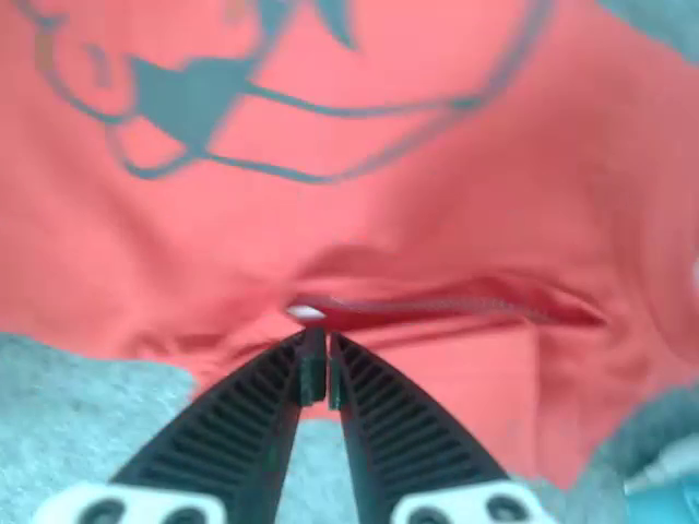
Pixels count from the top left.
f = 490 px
extra camera distance the spot at pixel x=297, y=467 compared to the spot at pixel x=7, y=155 (cm):
6.7
the spot at pixel x=229, y=293 z-depth (cm):
16.2
closest between the spot at pixel x=622, y=44 and the spot at pixel x=502, y=237:
spot at pixel x=622, y=44
the spot at pixel x=260, y=236 distance from viewpoint (cm):
15.2
the spot at pixel x=624, y=201 depth from viewpoint (cm):
14.4
real distance the spot at pixel x=624, y=201 to the spot at pixel x=502, y=237 (cm):
3.5
